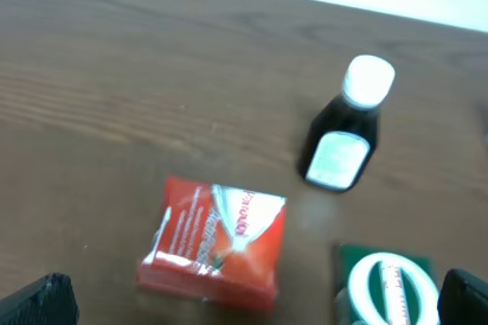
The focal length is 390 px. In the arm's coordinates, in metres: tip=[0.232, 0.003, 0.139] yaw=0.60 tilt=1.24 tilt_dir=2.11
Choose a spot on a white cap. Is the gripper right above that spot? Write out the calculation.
White cap: at (370, 76)
Going straight down, the gripper lands: below the image
Error right in the image ≈ 0.089 m
Error up in the image ≈ 0.174 m
Image right, in the arm's axes = (cos(yaw), sin(yaw)) = (cos(0.60), sin(0.60)) = (0.825, 0.565)
Image up, in the arm's axes = (-sin(yaw), cos(yaw)) = (-0.565, 0.825)
Move = error right × image right + error up × image up = 0.089 × (0.825, 0.565) + 0.174 × (-0.565, 0.825) = (-0.025, 0.194) m
Target = tip + move = (0.232, 0.003) + (-0.025, 0.194) = (0.207, 0.197) m
Distance to move = √((-0.025)² + 0.194²) = 0.196 m
Lined up (within 0.02 m)? 0.196 ≥ 0.02, so no
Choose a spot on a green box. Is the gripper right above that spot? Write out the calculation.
Green box: at (385, 287)
Going straight down, the gripper lands: below the image
Error right in the image ≈ 0.108 m
Error up in the image ≈ 0.067 m
Image right, in the arm's axes = (cos(yaw), sin(yaw)) = (cos(0.60), sin(0.60)) = (0.825, 0.565)
Image up, in the arm's axes = (-sin(yaw), cos(yaw)) = (-0.565, 0.825)
Move = error right × image right + error up × image up = 0.108 × (0.825, 0.565) + 0.067 × (-0.565, 0.825) = (0.051, 0.116) m
Target = tip + move = (0.232, 0.003) + (0.051, 0.116) = (0.283, 0.119) m
Distance to move = √(0.051² + 0.116²) = 0.127 m
Lined up (within 0.02 m)? 0.127 ≥ 0.02, so no
